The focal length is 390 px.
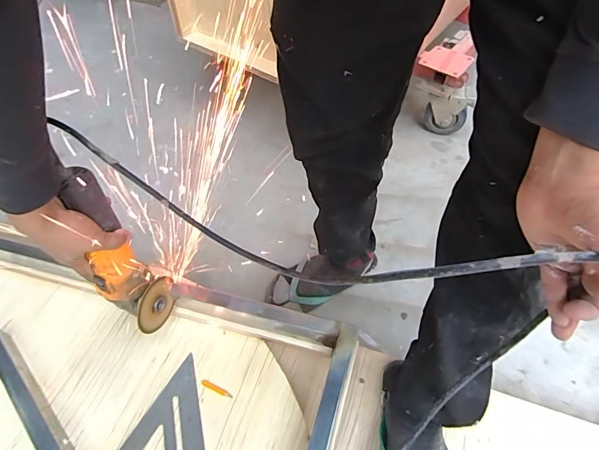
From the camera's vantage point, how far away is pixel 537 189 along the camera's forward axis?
29.3cm

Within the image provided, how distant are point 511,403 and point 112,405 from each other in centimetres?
65.2

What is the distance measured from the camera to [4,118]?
340 mm

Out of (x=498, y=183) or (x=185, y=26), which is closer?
(x=498, y=183)

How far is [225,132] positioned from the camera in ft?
2.316

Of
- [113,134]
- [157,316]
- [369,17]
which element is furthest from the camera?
[113,134]

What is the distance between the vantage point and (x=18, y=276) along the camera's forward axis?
77.4 cm

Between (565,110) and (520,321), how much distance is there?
0.777 feet

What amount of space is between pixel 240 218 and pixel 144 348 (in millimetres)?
431

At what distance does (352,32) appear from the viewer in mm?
431

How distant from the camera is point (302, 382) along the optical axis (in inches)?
26.22

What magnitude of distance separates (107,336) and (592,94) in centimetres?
72.6

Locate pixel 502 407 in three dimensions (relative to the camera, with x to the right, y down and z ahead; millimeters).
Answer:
(341, 306, 661)

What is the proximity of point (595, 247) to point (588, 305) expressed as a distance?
0.267 feet

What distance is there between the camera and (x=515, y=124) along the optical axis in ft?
1.074

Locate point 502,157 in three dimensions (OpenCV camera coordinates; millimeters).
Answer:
(180, -60, 348)

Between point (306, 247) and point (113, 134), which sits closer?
point (306, 247)

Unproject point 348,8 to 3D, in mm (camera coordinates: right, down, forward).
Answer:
(51, -224, 409)

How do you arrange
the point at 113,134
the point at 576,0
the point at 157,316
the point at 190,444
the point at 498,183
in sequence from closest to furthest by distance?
the point at 576,0 → the point at 498,183 → the point at 190,444 → the point at 157,316 → the point at 113,134

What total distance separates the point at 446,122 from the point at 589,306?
3.128 ft

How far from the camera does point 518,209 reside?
32.1 cm

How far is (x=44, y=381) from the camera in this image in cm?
63.3
